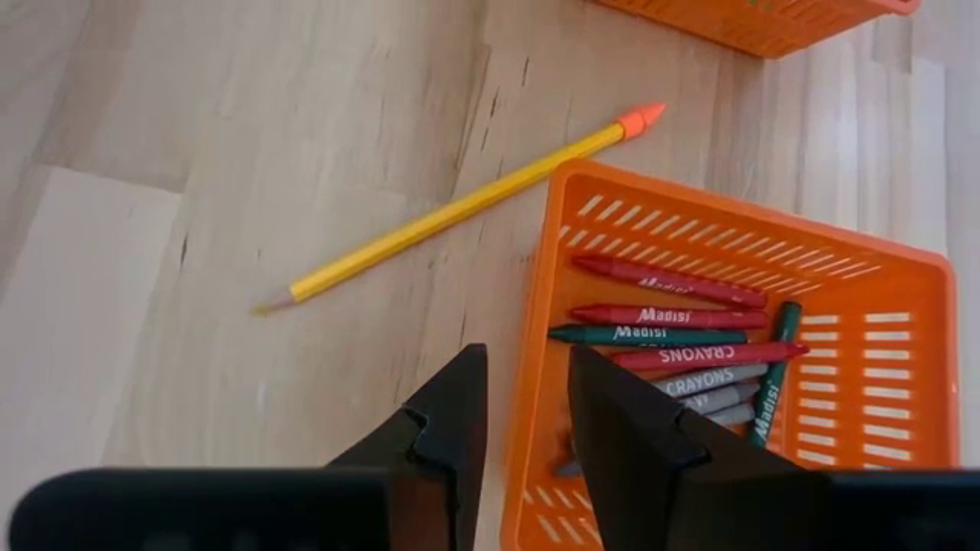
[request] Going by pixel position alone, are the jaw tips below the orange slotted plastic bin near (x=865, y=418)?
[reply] no
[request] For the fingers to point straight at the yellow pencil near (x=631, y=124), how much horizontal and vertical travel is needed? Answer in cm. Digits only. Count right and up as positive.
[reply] 5.0, 4.3
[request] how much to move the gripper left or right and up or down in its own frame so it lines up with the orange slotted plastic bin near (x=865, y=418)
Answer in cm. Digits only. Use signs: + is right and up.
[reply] 13.4, -6.0
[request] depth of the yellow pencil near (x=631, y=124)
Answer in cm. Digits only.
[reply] 21.0
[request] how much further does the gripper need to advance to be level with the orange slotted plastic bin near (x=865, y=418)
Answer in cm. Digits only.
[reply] 6.2
